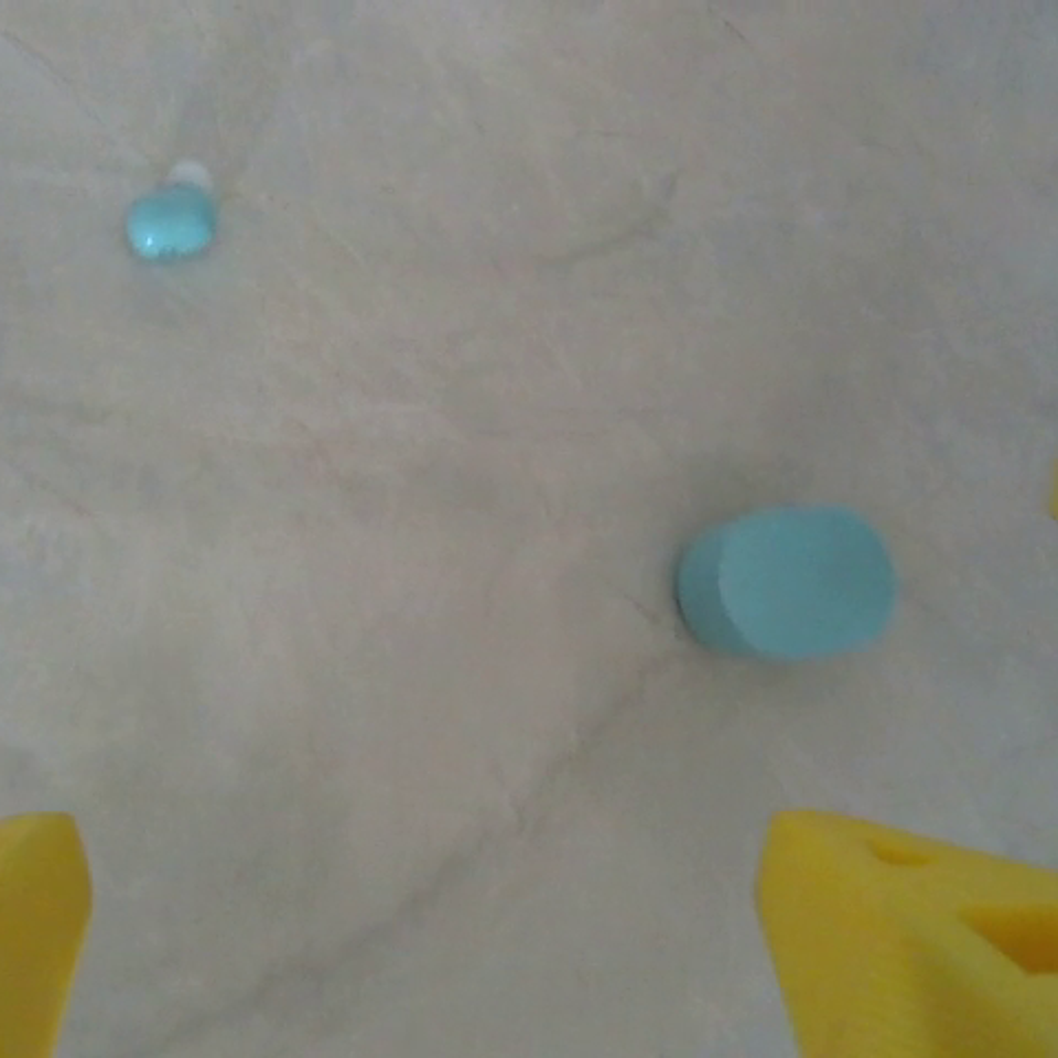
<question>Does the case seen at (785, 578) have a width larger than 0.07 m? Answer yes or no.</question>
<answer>no</answer>
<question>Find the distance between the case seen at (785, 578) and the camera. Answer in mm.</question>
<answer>230 mm</answer>
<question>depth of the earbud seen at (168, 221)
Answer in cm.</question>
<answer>21.3 cm</answer>
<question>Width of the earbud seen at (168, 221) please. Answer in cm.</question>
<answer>2.1 cm</answer>
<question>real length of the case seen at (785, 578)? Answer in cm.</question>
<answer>6.2 cm</answer>
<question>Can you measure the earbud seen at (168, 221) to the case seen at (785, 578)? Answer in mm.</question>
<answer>184 mm</answer>
